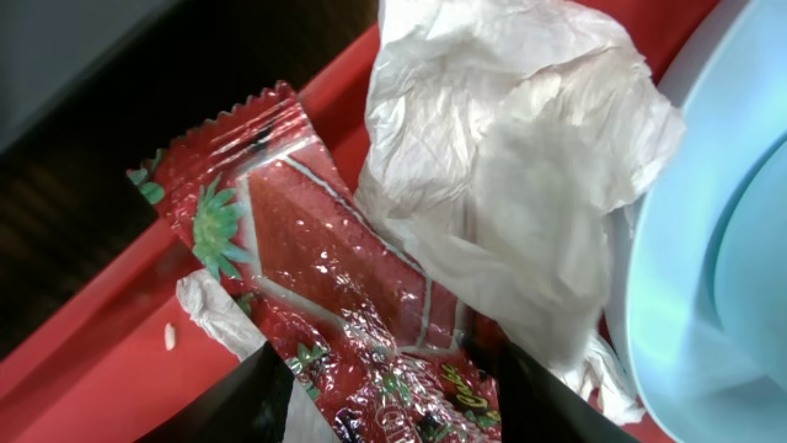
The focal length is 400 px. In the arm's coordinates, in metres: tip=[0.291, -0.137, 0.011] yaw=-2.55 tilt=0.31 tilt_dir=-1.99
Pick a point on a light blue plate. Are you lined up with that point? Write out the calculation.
Light blue plate: pixel (711, 398)
Spot straight below the gripper: (390, 363)
Gap right in the picture ≈ 0.130 m
Gap up in the picture ≈ -0.048 m
Picture right, in the arm's axes = (cos(yaw), sin(yaw)) = (cos(-2.55), sin(-2.55)) = (-0.830, -0.558)
Picture up, in the arm's axes = (-sin(yaw), cos(yaw)) = (0.558, -0.830)
Move = gap right × picture right + gap up × picture up = 0.130 × (-0.830, -0.558) + (-0.048) × (0.558, -0.830) = (-0.135, -0.033) m
Target = tip + move = (0.291, -0.137) + (-0.135, -0.033) = (0.156, -0.170) m
Distance to move = √((-0.135)² + (-0.033)²) = 0.139 m
Lined up (within 0.02 m)? 0.139 ≥ 0.02, so no
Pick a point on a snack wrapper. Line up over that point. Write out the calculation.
Snack wrapper: pixel (367, 327)
Spot straight below the gripper: (390, 363)
Gap right in the picture ≈ -0.006 m
Gap up in the picture ≈ 0.014 m
Picture right, in the arm's axes = (cos(yaw), sin(yaw)) = (cos(-2.55), sin(-2.55)) = (-0.830, -0.558)
Picture up, in the arm's axes = (-sin(yaw), cos(yaw)) = (0.558, -0.830)
Move = gap right × picture right + gap up × picture up = -0.006 × (-0.830, -0.558) + 0.014 × (0.558, -0.830) = (0.013, -0.008) m
Target = tip + move = (0.291, -0.137) + (0.013, -0.008) = (0.304, -0.145) m
Distance to move = √(0.013² + (-0.008)²) = 0.015 m
Already lined up (within 0.02 m)? 0.015 < 0.02, so yes
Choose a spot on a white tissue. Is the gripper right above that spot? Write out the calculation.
White tissue: pixel (525, 127)
Spot straight below the gripper: (390, 363)
Gap right in the picture ≈ 0.030 m
Gap up in the picture ≈ 0.055 m
Picture right, in the arm's axes = (cos(yaw), sin(yaw)) = (cos(-2.55), sin(-2.55)) = (-0.830, -0.558)
Picture up, in the arm's axes = (-sin(yaw), cos(yaw)) = (0.558, -0.830)
Move = gap right × picture right + gap up × picture up = 0.030 × (-0.830, -0.558) + 0.055 × (0.558, -0.830) = (0.006, -0.062) m
Target = tip + move = (0.291, -0.137) + (0.006, -0.062) = (0.297, -0.199) m
Distance to move = √(0.006² + (-0.062)²) = 0.062 m
Lined up (within 0.02 m)? 0.062 ≥ 0.02, so no
